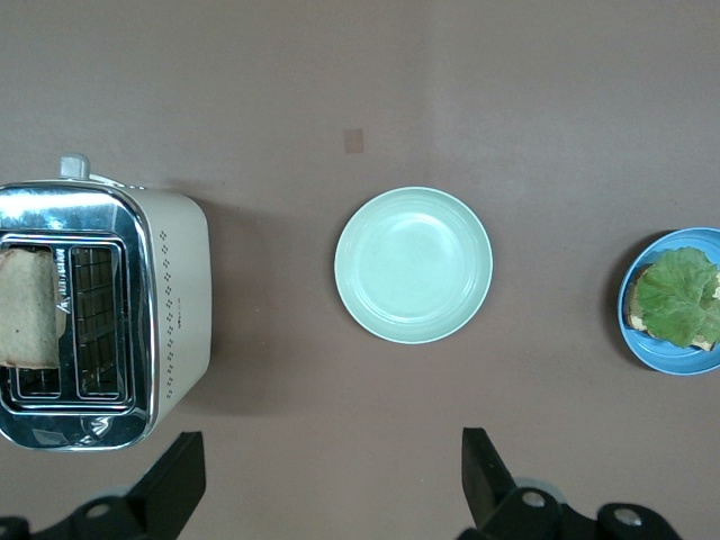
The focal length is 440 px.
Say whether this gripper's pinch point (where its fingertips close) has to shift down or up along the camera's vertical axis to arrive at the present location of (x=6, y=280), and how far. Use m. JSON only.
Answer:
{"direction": "up", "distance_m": 0.057}

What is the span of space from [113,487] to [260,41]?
62.7 centimetres

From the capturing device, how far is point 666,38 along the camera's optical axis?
1.789 ft

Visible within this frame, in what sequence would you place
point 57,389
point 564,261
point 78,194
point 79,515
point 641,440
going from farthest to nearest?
point 641,440 → point 564,261 → point 57,389 → point 78,194 → point 79,515

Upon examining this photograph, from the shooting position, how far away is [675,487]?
0.628 m

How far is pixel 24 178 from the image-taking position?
1.772 ft

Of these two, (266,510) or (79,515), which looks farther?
(266,510)

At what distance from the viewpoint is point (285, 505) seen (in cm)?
61.1

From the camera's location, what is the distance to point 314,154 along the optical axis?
549 millimetres

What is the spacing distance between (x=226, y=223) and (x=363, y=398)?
0.295 metres

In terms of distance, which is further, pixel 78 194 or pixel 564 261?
pixel 564 261

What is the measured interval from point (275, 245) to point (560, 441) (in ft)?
1.578

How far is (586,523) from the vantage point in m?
0.102

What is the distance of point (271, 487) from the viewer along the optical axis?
60.7cm

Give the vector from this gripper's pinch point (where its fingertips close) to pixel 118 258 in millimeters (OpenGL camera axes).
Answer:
(-204, 77, -215)

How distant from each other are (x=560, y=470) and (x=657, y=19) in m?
0.610

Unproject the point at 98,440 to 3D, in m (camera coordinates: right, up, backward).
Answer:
(-0.247, -0.154, -0.403)

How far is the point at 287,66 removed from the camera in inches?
21.04

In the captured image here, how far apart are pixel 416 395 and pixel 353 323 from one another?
0.436 ft

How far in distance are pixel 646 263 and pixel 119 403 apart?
640 mm

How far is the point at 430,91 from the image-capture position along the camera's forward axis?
54.4 cm

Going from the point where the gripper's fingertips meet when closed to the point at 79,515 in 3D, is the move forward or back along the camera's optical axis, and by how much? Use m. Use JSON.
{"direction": "back", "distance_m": 0.062}

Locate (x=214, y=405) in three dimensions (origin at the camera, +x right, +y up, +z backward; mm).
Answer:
(-202, -177, -588)

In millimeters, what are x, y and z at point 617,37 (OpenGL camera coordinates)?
(319, 298, -543)

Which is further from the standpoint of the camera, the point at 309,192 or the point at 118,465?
the point at 118,465

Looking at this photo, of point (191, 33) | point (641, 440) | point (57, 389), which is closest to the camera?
point (57, 389)

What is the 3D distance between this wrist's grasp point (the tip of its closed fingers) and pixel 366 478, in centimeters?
49.9
